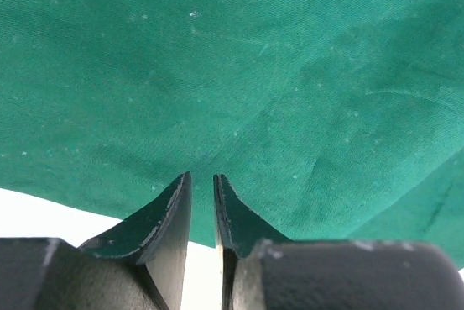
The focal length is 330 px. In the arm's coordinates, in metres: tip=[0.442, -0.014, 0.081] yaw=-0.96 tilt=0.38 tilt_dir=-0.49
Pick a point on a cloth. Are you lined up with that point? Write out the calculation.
Cloth: at (309, 68)
Going straight down, the gripper lands at: (173, 108)
Error right in the image ≈ 0.081 m
Error up in the image ≈ 0.016 m
Image right, in the arm's axes = (cos(yaw), sin(yaw)) = (cos(-0.96), sin(-0.96)) = (0.574, -0.819)
Image up, in the arm's axes = (-sin(yaw), cos(yaw)) = (0.819, 0.574)
Move = error right × image right + error up × image up = 0.081 × (0.574, -0.819) + 0.016 × (0.819, 0.574) = (0.060, -0.057) m
Goal = tip + move = (0.442, -0.014) + (0.060, -0.057) = (0.502, -0.071) m
Length of the move = √(0.060² + (-0.057)²) = 0.083 m
Lined up (within 0.02 m)? 0.083 ≥ 0.02, so no
